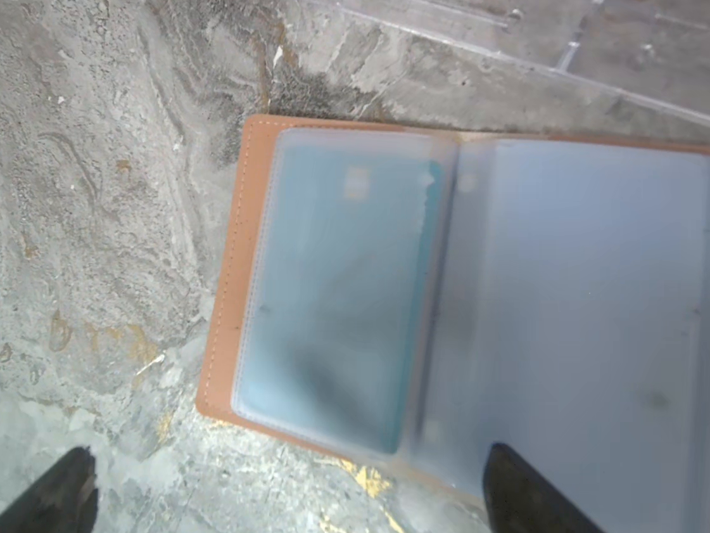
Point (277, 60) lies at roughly 6 inches from the camera.
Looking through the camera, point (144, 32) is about 7 inches away.
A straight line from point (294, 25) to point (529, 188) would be 4 inches long.
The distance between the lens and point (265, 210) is 6 inches.
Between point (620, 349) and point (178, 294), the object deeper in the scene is point (178, 294).
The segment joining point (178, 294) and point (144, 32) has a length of 4 inches.
